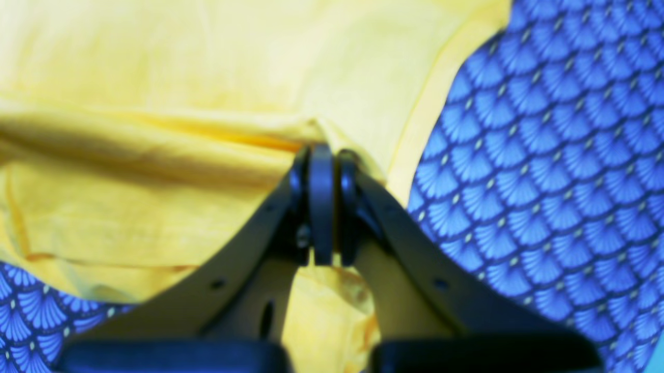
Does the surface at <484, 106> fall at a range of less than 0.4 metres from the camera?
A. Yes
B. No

A

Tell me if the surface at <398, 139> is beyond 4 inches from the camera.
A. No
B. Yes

B

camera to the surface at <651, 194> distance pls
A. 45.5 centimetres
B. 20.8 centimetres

B

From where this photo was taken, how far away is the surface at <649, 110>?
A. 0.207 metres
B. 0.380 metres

A

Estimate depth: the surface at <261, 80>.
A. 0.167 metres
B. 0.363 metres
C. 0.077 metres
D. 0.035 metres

A

